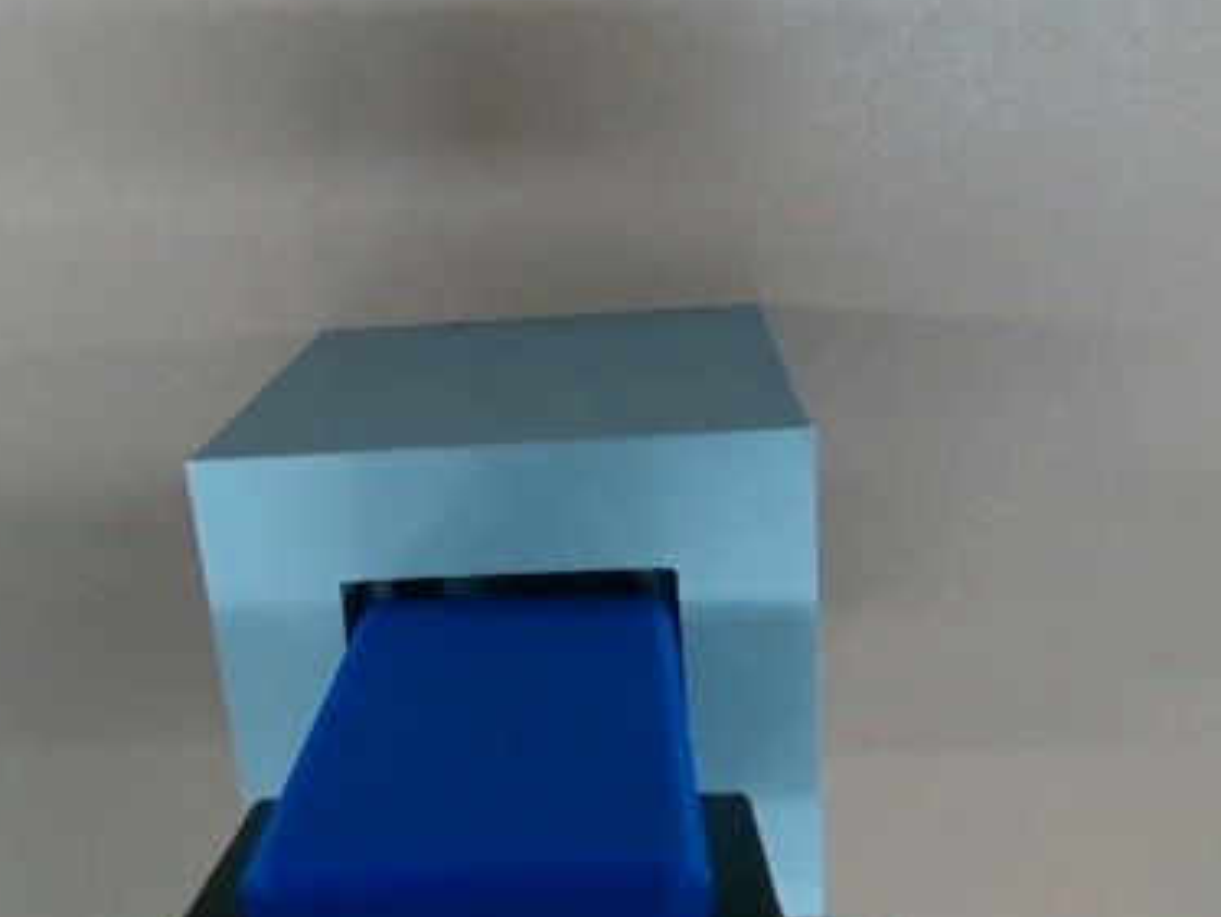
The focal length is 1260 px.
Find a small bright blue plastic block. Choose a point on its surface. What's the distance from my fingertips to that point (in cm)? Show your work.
Where the fingertips would meet: at (510, 825), depth ≈ 15.5 cm
Small bright blue plastic block: at (478, 889), depth ≈ 12.0 cm
Ahead = object depth - fingertip depth = 12.0 - 15.5 = -3.5 cm
Right of the fingertips ≈ -0.1 cm
Down from the fingertips ≈ -0.6 cm
Total distance = √(ahead² + right² + down²) = √((-3.5)² + (-0.1)² + (-0.6)²) = 3.6 cm
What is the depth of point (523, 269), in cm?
24.8
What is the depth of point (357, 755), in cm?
14.1
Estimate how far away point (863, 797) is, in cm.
27.5
